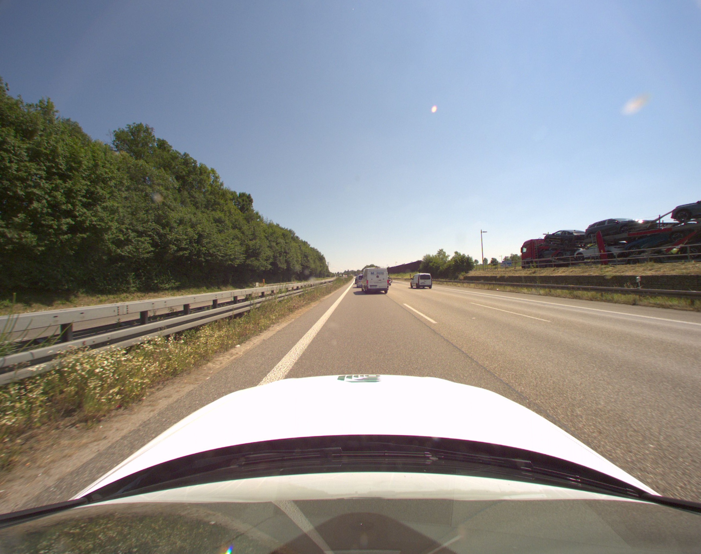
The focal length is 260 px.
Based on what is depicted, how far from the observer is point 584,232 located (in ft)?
83.4

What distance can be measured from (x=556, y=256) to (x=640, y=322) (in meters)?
23.4

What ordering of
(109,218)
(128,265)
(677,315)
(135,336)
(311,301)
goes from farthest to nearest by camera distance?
(128,265), (109,218), (311,301), (677,315), (135,336)

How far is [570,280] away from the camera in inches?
813

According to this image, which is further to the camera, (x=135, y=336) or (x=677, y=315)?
(x=677, y=315)

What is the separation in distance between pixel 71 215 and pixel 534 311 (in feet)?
112

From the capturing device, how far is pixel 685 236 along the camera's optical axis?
16475 mm

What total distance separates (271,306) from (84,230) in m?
26.2

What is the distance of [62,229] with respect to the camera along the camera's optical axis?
20928 millimetres

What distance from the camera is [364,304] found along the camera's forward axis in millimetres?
14560

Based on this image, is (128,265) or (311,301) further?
(128,265)

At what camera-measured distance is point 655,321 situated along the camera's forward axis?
8409 millimetres

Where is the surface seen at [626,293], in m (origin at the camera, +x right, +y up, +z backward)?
(13.77, -0.89, -13.31)

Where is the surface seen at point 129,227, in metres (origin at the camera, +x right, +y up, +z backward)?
(-23.64, 4.93, -27.41)

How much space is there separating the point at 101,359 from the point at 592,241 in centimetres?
3160

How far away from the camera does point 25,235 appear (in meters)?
18.5

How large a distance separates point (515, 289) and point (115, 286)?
3992cm

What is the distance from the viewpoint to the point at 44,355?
3286 millimetres

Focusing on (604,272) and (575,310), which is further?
(604,272)

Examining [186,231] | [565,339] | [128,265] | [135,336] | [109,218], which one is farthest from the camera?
[186,231]

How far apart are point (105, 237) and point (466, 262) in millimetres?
47088

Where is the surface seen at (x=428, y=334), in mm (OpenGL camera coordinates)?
(1939, -1539, -6964)

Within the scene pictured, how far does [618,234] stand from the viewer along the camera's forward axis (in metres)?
20.8
